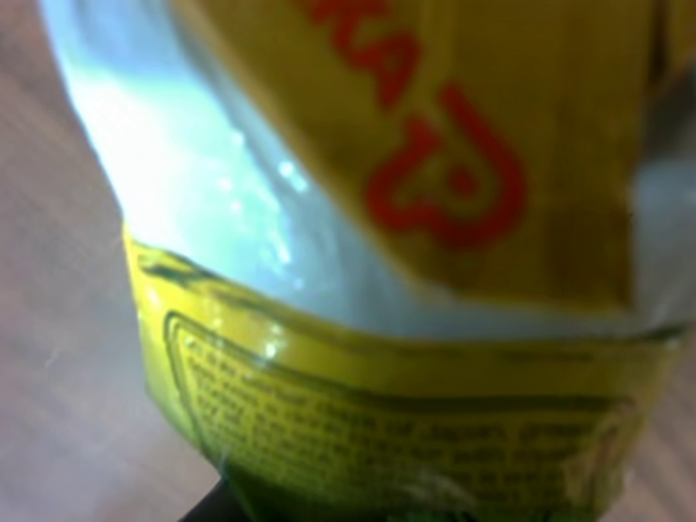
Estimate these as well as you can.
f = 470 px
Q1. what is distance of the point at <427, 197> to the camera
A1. 0.082 m.

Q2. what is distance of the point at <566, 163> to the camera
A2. 0.074 m.

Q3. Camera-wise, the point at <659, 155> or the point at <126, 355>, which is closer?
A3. The point at <659, 155>.

